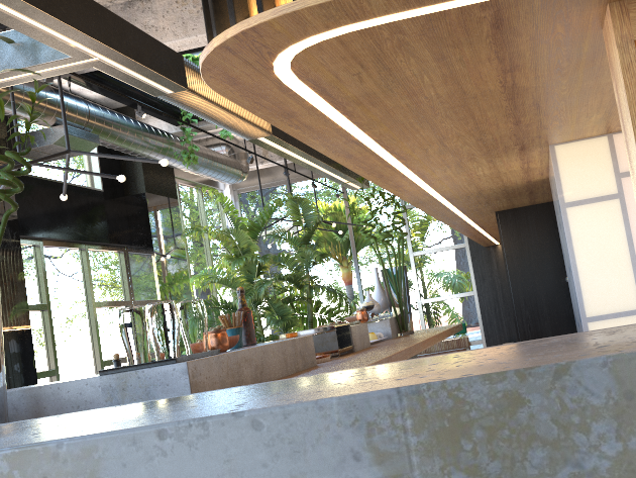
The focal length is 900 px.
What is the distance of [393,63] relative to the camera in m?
2.84

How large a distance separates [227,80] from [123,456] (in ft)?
7.18

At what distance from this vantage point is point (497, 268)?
47.8 ft

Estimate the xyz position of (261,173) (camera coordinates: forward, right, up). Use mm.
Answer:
(15811, -972, 1154)

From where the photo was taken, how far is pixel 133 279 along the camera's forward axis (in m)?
11.8

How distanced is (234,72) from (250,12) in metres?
0.27

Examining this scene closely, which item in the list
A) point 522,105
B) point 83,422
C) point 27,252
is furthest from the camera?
point 27,252

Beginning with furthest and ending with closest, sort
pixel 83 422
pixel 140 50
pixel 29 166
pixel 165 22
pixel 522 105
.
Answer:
pixel 165 22
pixel 522 105
pixel 140 50
pixel 29 166
pixel 83 422

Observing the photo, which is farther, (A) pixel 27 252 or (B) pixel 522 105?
(A) pixel 27 252

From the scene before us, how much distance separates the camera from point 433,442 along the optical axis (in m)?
0.62

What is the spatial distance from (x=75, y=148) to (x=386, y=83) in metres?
6.59

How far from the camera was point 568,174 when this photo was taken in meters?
4.96

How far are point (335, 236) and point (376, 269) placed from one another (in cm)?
863

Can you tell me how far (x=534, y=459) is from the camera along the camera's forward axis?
602 mm

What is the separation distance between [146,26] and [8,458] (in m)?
8.02

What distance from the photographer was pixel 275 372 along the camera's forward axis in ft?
12.4

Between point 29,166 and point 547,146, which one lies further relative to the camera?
point 547,146

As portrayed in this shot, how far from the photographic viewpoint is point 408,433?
623 mm

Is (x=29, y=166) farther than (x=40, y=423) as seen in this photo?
Yes

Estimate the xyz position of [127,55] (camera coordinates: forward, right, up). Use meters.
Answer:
(3.31, -0.69, 0.67)

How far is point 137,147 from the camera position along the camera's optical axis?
407 inches

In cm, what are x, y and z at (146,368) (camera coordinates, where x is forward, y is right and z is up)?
(297, -55, -42)

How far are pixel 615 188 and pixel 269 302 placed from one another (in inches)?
285
